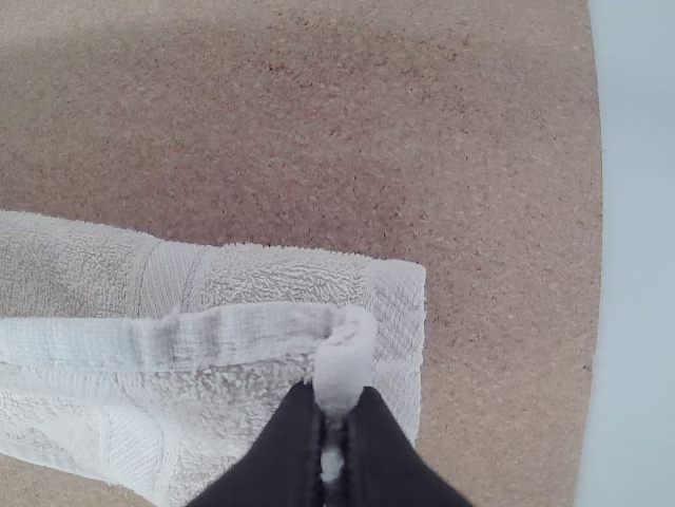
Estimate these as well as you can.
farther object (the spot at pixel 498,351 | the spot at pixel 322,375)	spot at pixel 498,351
